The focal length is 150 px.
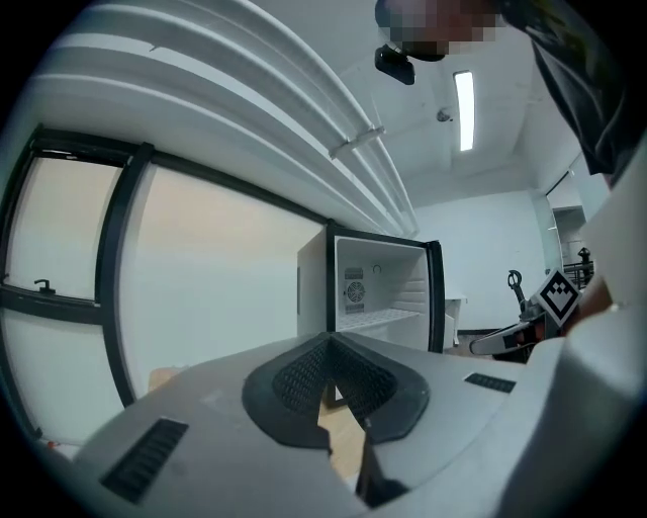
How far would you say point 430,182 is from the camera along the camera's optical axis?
2547 millimetres

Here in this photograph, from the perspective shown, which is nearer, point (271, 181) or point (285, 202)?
point (271, 181)

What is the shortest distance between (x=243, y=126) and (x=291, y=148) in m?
0.357

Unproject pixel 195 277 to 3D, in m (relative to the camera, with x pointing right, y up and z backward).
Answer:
(-0.729, -0.108, -0.702)

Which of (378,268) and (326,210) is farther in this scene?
(326,210)

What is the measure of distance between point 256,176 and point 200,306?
0.882 metres

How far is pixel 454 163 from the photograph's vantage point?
2.038 meters

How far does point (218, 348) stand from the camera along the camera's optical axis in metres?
0.727

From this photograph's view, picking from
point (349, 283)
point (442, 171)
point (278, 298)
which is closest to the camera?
point (349, 283)

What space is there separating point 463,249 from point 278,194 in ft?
9.578

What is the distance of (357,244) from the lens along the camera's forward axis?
422 mm

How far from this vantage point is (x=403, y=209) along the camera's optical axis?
1.912 metres

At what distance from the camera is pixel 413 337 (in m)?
0.506

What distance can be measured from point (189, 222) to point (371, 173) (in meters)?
1.383

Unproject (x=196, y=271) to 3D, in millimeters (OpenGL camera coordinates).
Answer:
(-729, -74, -712)

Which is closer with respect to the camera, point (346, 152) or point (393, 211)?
point (346, 152)

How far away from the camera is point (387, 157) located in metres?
0.999

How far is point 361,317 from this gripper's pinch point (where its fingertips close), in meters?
0.445

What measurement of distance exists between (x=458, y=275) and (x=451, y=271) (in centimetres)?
14.0

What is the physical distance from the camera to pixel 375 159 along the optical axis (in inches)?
40.23

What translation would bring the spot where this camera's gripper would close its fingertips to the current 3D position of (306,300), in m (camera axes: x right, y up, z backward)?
(-0.070, -0.085, -0.375)

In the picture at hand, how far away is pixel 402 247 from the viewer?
0.463 m

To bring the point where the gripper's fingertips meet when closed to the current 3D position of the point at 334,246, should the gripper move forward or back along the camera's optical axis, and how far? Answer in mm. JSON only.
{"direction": "forward", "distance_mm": 252}

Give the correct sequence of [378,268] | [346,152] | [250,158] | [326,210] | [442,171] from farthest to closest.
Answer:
1. [442,171]
2. [326,210]
3. [346,152]
4. [250,158]
5. [378,268]

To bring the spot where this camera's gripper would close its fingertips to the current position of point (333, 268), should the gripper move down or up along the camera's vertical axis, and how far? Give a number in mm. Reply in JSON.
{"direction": "up", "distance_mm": 30}

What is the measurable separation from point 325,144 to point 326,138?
1.96 inches

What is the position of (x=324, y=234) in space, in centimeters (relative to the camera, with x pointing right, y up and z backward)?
(-0.4, 6.0, -36.9)
